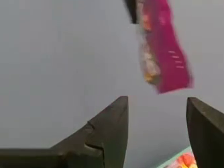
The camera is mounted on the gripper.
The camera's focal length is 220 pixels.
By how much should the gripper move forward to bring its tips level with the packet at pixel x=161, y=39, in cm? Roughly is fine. 3
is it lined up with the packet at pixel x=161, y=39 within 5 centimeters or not yes
